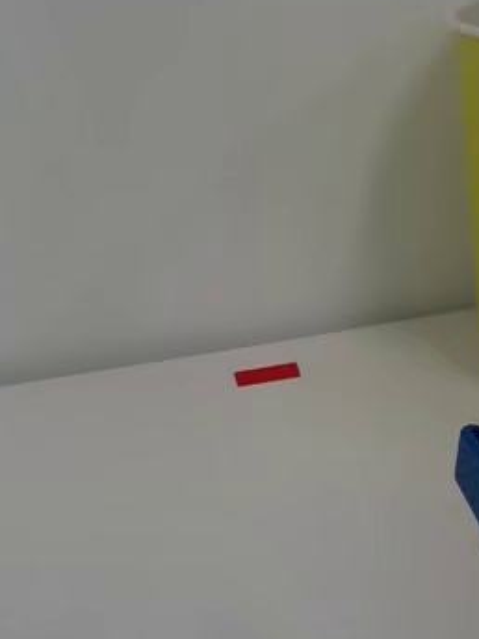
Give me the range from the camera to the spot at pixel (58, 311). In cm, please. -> It's 54.0 cm away.
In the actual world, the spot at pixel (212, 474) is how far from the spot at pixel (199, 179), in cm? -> It's about 19.8 cm.
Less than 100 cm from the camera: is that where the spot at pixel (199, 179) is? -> yes
